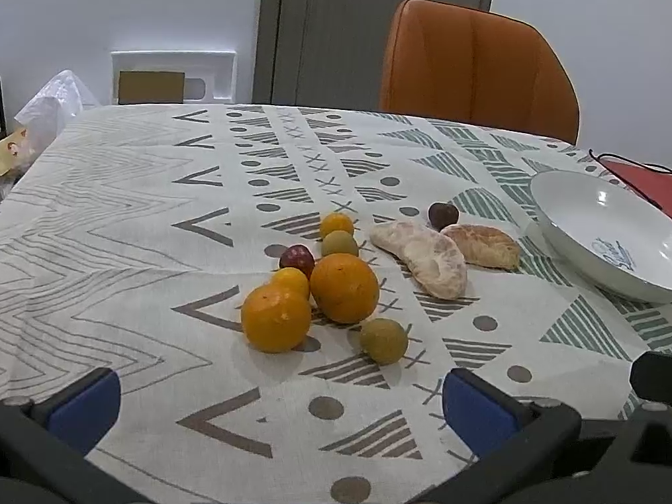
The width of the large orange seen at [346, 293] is 1.5 inches.
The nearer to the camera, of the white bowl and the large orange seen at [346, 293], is the large orange.
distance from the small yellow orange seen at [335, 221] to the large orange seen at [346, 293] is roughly 3.6 inches
